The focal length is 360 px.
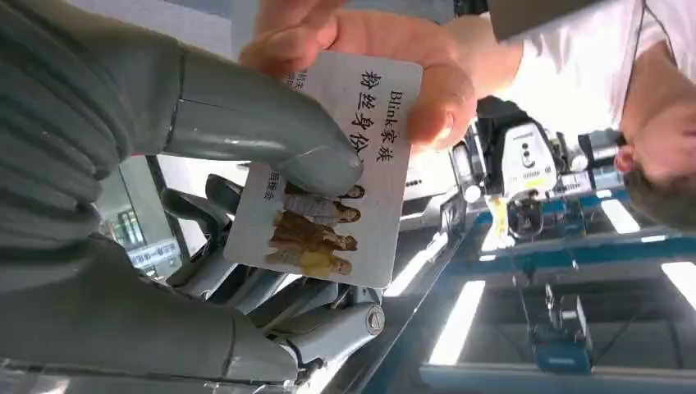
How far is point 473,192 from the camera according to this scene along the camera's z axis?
195.8cm

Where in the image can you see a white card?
(379, 197)

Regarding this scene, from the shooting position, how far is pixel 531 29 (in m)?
0.187
